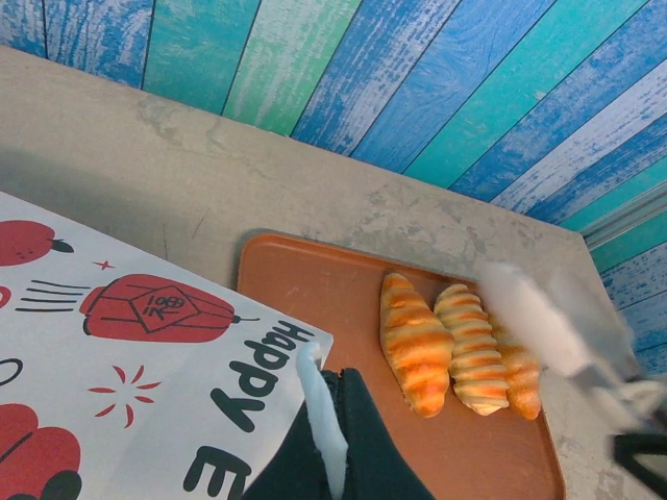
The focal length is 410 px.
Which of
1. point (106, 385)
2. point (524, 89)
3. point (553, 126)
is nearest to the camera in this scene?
point (106, 385)

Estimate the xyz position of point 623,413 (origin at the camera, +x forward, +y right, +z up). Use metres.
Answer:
(0.242, 0.174, -0.098)

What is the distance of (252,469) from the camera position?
0.480 ft

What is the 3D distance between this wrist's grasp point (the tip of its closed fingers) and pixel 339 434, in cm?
3.1

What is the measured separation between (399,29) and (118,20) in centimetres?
29.6

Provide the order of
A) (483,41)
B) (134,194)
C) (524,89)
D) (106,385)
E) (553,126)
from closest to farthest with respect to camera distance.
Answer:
(106,385)
(134,194)
(483,41)
(524,89)
(553,126)

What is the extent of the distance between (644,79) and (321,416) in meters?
0.663

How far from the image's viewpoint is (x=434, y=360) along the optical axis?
0.402 m

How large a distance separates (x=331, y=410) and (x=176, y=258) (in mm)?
339

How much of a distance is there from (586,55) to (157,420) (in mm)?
589

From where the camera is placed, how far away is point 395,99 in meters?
0.524

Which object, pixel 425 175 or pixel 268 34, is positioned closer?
pixel 268 34

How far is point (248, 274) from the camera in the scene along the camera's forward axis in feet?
1.315

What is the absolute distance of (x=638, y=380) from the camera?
24.7cm

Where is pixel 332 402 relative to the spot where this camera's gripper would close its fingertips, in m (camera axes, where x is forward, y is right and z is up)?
(-0.020, -0.001, 0.005)

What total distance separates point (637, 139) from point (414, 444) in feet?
1.879

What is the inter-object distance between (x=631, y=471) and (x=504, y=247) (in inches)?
17.44

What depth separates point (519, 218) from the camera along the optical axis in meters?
0.708

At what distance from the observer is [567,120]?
577 millimetres

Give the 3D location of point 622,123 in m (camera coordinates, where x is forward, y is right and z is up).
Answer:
(0.588, 0.420, 0.186)

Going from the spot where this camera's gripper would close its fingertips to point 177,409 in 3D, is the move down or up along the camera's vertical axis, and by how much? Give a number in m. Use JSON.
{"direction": "down", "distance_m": 0.028}

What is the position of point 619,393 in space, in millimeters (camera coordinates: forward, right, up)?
(246, 174, -87)

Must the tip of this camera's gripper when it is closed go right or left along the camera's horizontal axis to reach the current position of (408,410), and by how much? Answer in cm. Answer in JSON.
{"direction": "right", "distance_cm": 7.3}

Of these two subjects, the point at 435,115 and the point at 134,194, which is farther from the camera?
the point at 435,115

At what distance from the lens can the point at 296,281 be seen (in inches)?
16.63

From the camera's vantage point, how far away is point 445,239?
0.581 metres

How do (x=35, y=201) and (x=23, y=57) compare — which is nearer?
(x=35, y=201)
